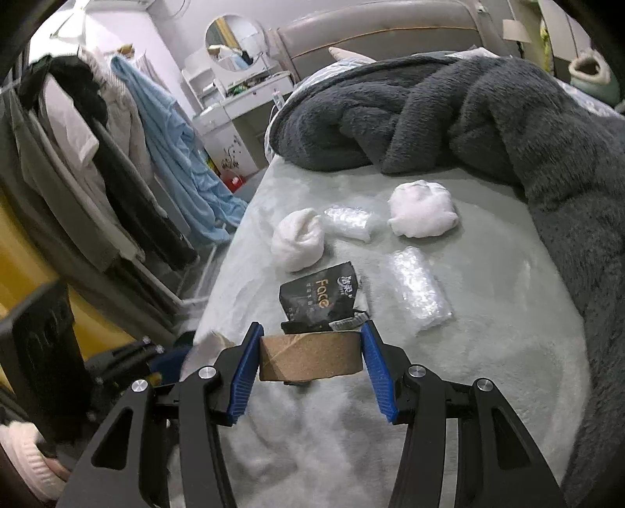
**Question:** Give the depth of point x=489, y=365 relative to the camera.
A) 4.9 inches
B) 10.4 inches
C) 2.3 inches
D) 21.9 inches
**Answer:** A)

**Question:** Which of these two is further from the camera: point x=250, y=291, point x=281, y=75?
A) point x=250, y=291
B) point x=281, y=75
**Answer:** B)

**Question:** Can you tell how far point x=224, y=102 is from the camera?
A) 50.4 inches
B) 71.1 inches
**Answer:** A)

